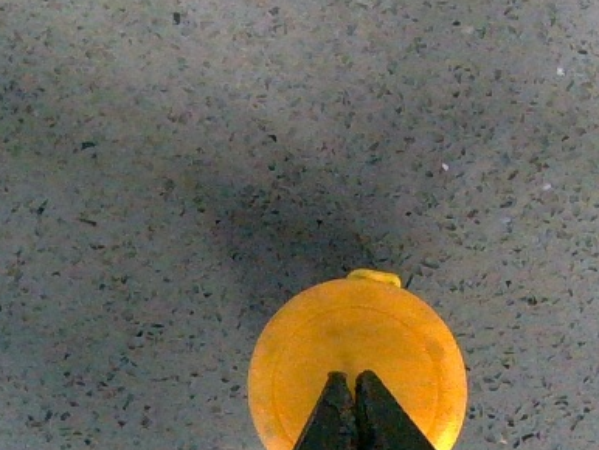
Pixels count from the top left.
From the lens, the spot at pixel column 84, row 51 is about 19 centimetres away.
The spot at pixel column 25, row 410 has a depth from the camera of 17 centimetres.
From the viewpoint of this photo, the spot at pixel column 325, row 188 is 18 centimetres away.
